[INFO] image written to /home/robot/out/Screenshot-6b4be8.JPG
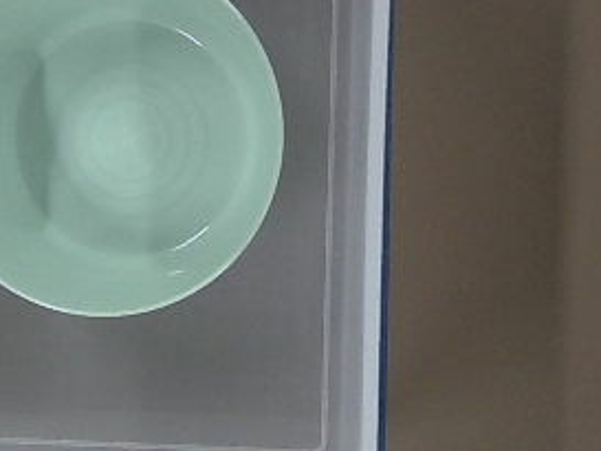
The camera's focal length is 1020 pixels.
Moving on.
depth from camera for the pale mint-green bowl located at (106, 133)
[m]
about 0.383 m
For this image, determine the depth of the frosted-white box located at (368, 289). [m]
about 0.283 m
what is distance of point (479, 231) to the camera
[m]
about 0.380 m
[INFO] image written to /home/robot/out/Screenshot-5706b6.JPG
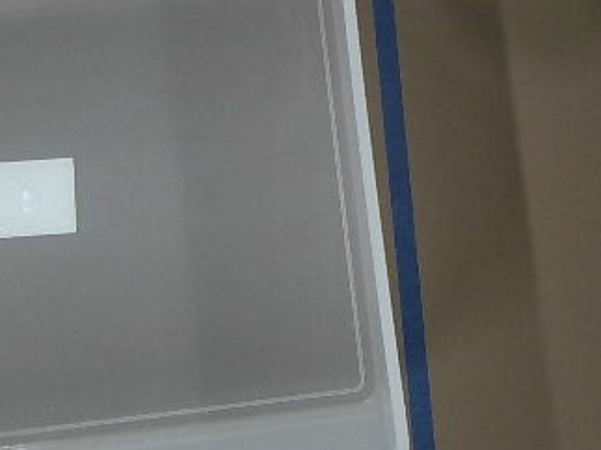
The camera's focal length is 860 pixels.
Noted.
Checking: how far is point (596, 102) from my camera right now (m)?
about 0.400 m
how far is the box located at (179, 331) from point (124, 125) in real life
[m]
about 0.100 m
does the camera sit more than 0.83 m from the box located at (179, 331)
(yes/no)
no
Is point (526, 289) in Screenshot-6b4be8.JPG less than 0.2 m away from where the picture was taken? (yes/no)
no
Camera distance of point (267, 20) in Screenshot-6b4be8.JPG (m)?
about 0.379 m
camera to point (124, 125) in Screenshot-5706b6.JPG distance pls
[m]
about 0.415 m
